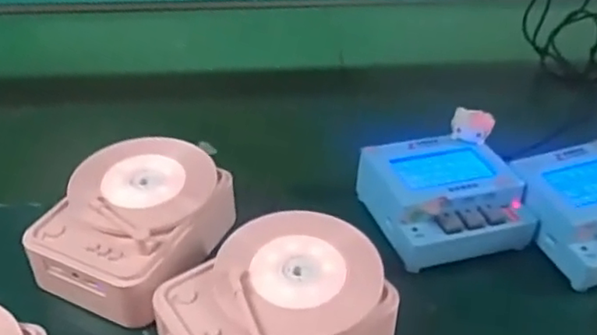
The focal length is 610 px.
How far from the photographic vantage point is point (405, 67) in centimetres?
71.3

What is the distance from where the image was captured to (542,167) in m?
0.46

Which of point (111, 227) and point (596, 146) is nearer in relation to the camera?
point (111, 227)

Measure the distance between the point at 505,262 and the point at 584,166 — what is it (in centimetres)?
9.5

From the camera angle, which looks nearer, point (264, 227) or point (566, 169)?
point (264, 227)

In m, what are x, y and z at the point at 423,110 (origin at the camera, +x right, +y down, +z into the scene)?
(0.138, -0.063, 0.680)

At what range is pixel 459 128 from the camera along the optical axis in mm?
485

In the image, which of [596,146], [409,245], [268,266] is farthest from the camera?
[596,146]

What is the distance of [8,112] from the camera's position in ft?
2.37

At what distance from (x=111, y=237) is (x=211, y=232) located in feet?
0.24

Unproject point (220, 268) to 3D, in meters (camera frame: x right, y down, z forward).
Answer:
(-0.048, 0.061, 0.373)

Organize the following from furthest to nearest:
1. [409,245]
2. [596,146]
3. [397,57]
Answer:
[397,57], [596,146], [409,245]

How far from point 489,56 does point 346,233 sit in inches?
16.13

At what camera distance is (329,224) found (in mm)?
399

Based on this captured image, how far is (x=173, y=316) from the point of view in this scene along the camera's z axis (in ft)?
1.17

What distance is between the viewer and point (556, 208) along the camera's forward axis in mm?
434

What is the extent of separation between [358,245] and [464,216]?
9.3cm

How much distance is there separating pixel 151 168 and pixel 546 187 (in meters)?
0.29

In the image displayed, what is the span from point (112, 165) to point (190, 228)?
83 millimetres

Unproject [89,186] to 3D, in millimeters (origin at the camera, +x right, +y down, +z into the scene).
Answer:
(-147, 13, 431)

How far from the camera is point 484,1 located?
0.73 metres

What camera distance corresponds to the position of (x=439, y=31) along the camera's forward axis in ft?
2.36

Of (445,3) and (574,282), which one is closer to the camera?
(574,282)
